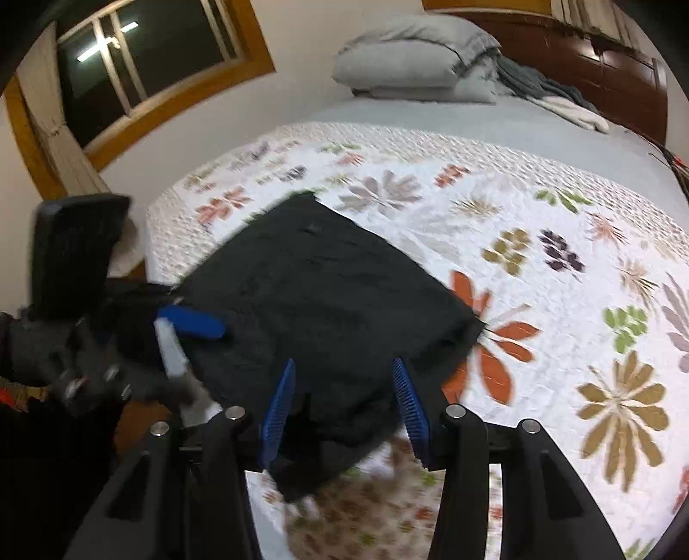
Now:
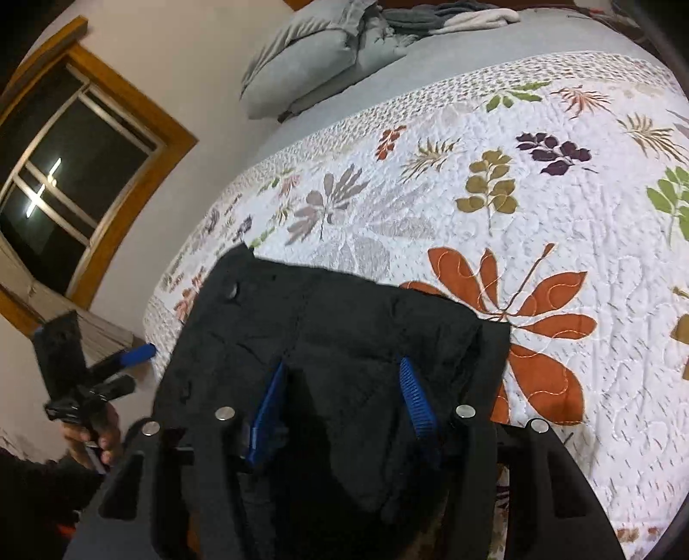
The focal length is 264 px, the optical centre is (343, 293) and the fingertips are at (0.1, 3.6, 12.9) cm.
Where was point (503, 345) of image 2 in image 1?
[474, 338]
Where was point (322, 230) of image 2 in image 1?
[371, 214]
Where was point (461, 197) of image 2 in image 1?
[486, 249]
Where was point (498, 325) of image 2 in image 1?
[479, 325]
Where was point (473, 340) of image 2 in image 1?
[460, 328]
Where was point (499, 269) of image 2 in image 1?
[490, 302]
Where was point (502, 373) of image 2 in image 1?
[467, 355]
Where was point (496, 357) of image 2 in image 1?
[468, 343]
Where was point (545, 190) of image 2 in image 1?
[540, 273]
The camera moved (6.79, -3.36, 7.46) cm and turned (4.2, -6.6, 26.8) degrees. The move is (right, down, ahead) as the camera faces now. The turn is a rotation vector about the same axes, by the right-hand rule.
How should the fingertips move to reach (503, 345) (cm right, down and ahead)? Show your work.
Same point in image 1: (474, 338)
Lens distortion: too large to triangulate
Depth ≈ 11.8 cm
Right of the camera ≈ 8.3 cm
Down from the camera ≈ 2.7 cm
Offset = (right, down, depth) - fingertips = (8.3, 2.7, 11.8) - (0.1, 3.6, 12.9) = (8.2, -0.9, -1.1) cm
Between the fingers? no
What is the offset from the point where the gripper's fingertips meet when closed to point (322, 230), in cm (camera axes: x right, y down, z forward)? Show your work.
Same point in image 1: (371, 214)
Lens distortion: small
Corrected for the turn = (371, 214) rotated by (-4.2, 6.6, -26.8) degrees = (366, 222)
Disparity in x = 366 - 322 = 44 px
Pixels from centre = 366 - 343 = 23 px
Depth = (focal length * move right - pixels from centre * move ahead) / disparity = (264 * 6.79 - 23 * 7.46) / 44 = (1792.56 - 171.58) / 44 = 1620.98 / 44 = 36.8 cm
Right of the camera ≈ -3.0 cm
Down from the camera ≈ -9.0 cm
Offset = (right, down, depth) - fingertips = (-3.0, -9.0, 36.8) - (0.1, 3.6, 12.9) = (-3.1, -12.6, 23.9) cm
Between the fingers? no
